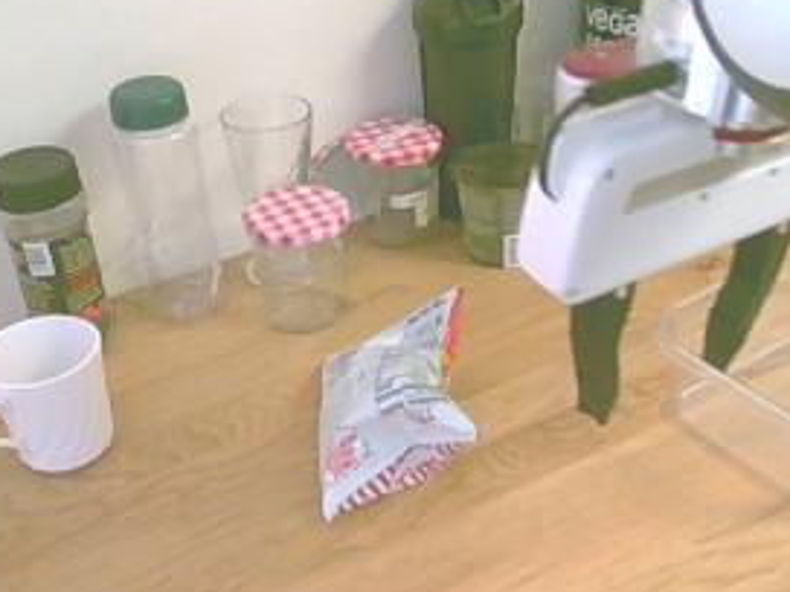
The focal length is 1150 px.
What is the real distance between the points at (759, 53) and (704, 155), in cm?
15.4
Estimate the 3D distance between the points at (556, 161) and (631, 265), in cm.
6.9
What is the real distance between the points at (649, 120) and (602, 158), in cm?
3.2
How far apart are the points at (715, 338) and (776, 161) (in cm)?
12.5
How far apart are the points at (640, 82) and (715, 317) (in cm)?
19.0
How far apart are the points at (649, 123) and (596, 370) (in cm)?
13.8
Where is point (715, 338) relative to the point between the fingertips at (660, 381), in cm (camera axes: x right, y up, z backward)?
3.3, 2.4, -1.1
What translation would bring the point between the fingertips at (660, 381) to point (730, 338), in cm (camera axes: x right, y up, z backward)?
3.8, 2.3, -0.2
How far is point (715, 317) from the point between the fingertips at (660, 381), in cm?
4.7
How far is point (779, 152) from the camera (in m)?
0.53
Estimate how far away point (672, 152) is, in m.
0.48
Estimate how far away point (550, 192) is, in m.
0.48
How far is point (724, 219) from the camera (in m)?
0.53
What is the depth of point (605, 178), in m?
0.47
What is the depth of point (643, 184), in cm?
48.7
